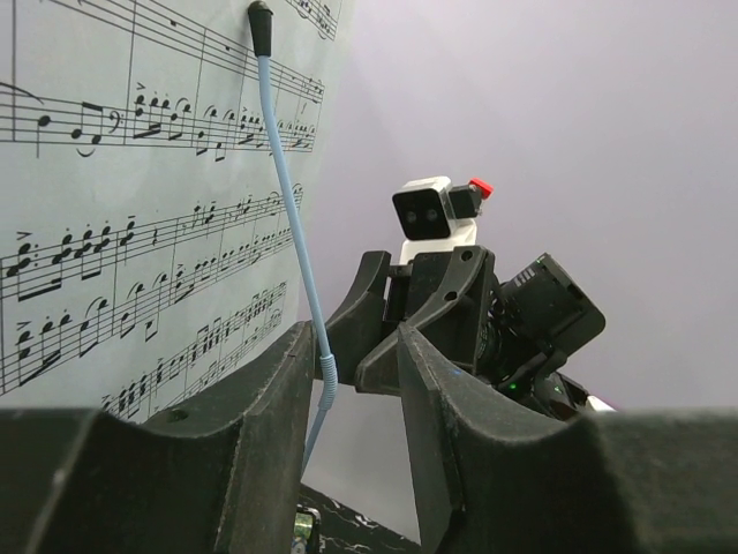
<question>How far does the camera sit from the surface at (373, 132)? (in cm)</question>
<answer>The camera is 61.5 centimeters from the surface at (373, 132).</answer>
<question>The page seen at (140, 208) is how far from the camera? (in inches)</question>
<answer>It's 3.9 inches away.</answer>
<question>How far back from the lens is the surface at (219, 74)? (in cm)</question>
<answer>The camera is 11.3 centimeters from the surface at (219, 74).</answer>
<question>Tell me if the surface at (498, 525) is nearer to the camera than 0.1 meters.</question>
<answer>Yes</answer>
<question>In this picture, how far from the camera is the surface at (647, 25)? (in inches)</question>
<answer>Roughly 19.9 inches from the viewpoint.</answer>
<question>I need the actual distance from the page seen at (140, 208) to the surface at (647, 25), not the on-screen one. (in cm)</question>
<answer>61.5 centimeters</answer>
